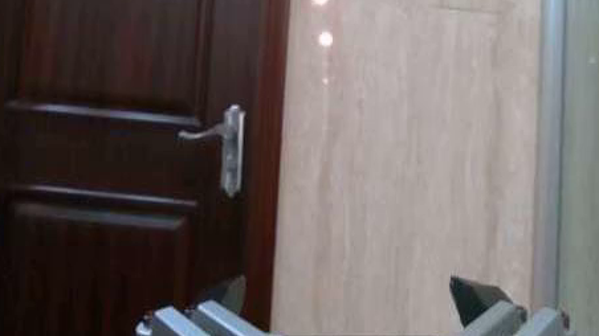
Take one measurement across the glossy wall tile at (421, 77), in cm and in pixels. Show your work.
Real size ~ 51.4 cm
Opposite edges: (286, 74), (537, 81)
Apparent size = sqrt((537 - 286)**2 + (81 - 74)**2) = 251 px
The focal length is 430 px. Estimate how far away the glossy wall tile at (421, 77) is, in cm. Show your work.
Depth = focal length * real size / apparent size = 430 * 51.4 / 251 = 88.1 cm
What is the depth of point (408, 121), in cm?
87.1
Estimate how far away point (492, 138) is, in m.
0.87
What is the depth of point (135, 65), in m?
0.98
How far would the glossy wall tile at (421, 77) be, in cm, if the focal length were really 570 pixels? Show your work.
Depth = focal length * real size / apparent size = 570 * 51.4 / 251 = 116.7 cm
